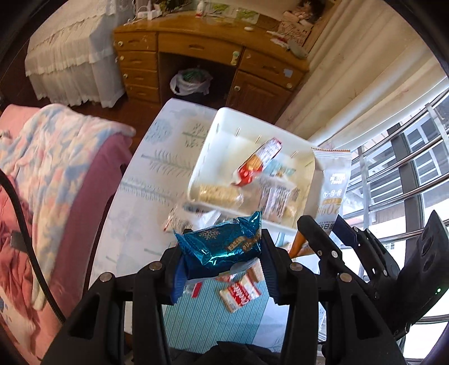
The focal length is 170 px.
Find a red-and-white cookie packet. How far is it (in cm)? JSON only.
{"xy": [238, 294], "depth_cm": 33.2}
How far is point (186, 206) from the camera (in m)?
0.34
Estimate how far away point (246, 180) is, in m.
0.37
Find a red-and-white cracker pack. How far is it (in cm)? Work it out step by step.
Position in the image: (257, 162)
Edge pixels: (250, 156), (263, 170)
Size in pixels = sqrt((263 - 250)**2 + (170 - 156)**2) = 19 px
Physical size ~ 4.4 cm
Depth = focal length * physical size / size in pixels = 170 * 4.4 / 19 = 39.4 cm
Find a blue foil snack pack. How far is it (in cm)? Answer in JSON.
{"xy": [221, 247], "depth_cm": 9.8}
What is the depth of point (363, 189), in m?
0.47
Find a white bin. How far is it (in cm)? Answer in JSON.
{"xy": [224, 123], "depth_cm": 43.5}
